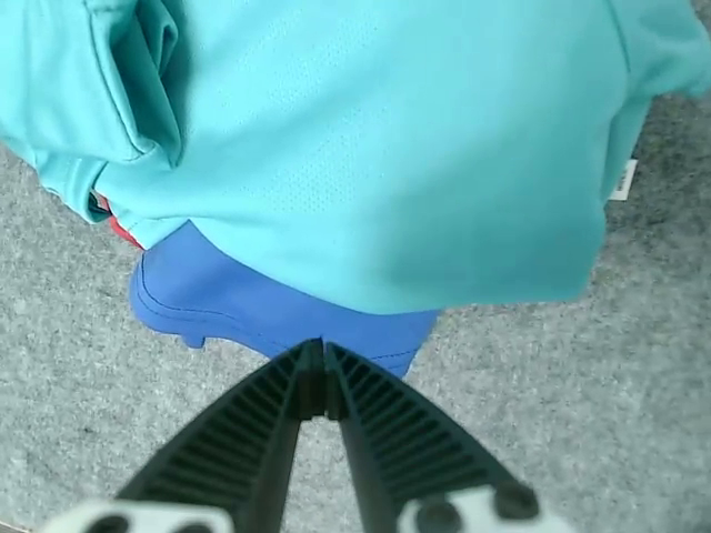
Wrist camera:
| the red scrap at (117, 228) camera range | 0.231 m. |
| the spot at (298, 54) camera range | 0.143 m. |
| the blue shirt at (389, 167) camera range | 0.142 m. |
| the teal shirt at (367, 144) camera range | 0.141 m. |
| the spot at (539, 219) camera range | 0.143 m. |
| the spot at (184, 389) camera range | 0.272 m. |
